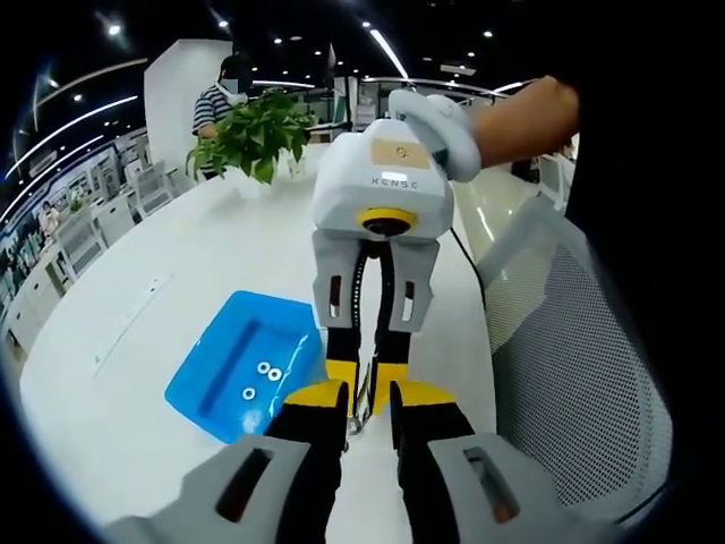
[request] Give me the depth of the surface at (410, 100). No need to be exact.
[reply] roughly 9 cm
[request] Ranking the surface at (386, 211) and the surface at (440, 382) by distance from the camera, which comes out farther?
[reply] the surface at (440, 382)
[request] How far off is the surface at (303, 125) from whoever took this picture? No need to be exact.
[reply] roughly 58 cm
